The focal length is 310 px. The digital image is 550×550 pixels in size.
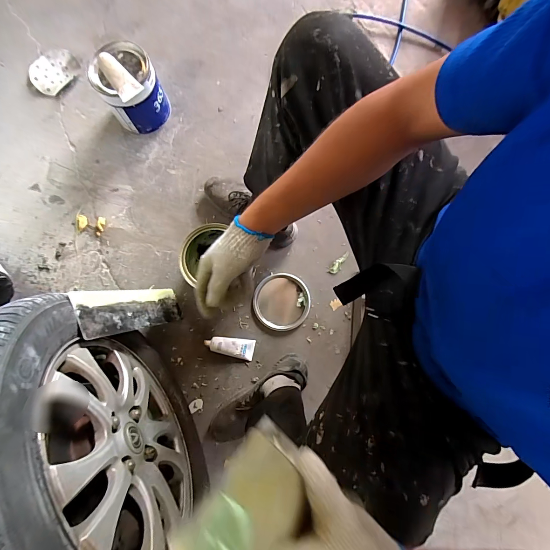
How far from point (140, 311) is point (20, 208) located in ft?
1.752

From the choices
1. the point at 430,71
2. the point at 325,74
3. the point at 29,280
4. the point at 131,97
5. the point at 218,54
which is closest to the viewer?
the point at 430,71

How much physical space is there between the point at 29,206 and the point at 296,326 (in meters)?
0.817

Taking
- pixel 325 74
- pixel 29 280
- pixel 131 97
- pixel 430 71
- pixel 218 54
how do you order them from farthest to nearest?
1. pixel 218 54
2. pixel 29 280
3. pixel 131 97
4. pixel 325 74
5. pixel 430 71

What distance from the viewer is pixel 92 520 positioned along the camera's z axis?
1.201 feet

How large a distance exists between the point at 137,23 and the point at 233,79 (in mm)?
359

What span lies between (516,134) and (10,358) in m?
0.543

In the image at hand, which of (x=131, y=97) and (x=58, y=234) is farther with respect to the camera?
(x=58, y=234)

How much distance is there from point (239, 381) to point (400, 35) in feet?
3.643

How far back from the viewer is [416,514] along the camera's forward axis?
0.343 metres

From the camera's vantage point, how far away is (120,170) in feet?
2.847

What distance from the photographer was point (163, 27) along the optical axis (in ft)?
3.061

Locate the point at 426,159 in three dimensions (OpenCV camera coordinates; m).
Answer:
(0.208, -0.158, 0.421)

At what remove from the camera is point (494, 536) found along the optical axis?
717 millimetres

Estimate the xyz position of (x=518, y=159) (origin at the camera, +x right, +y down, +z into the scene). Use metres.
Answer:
(0.184, -0.088, 0.232)

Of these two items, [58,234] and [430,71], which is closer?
[430,71]

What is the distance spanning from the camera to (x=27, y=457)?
315 mm

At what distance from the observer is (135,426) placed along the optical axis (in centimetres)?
53.5

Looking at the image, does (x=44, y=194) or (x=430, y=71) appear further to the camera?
(x=44, y=194)

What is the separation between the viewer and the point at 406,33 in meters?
0.925

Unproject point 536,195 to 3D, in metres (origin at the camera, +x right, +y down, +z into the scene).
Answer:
(0.189, -0.057, 0.222)

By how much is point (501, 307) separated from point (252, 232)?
0.269 meters

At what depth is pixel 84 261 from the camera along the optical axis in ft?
2.722
